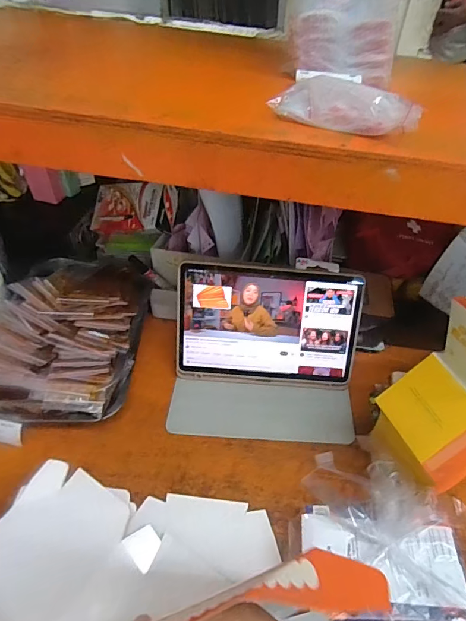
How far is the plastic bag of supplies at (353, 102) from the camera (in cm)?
42.2
